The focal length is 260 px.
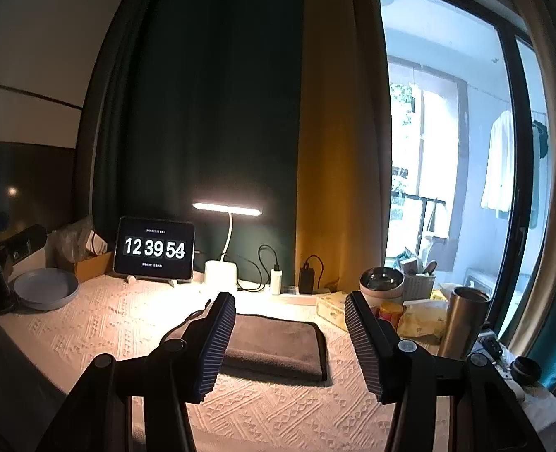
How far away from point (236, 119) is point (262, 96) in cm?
10.1

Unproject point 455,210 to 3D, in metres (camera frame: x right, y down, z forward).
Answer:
(1.692, -0.159, 2.003)

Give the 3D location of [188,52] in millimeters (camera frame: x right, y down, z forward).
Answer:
(-295, -557, 646)

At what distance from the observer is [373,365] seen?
0.07 meters

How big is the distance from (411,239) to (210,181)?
225.5 centimetres

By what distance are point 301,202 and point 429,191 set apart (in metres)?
2.06

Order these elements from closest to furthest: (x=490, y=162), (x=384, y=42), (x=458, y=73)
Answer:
(x=384, y=42) < (x=490, y=162) < (x=458, y=73)

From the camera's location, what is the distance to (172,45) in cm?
63.5

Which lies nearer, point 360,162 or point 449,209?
point 360,162

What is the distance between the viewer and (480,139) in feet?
5.68

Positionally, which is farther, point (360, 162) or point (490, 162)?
point (490, 162)

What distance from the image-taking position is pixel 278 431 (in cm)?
25.4

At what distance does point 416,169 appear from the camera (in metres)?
2.22

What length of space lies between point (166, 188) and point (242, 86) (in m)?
0.39

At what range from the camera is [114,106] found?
0.65m

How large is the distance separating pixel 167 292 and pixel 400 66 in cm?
262.4

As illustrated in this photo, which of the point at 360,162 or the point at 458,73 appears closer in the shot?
the point at 360,162

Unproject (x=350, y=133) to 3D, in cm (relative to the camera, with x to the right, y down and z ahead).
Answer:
(18.9, -24.5, 62.2)

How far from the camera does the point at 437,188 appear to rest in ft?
6.98

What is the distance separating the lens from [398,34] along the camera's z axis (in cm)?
174.2

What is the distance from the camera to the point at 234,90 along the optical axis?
2.169 feet

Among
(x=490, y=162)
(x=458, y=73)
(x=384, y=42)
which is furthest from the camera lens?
(x=458, y=73)

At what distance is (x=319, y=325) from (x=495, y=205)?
71.72 inches
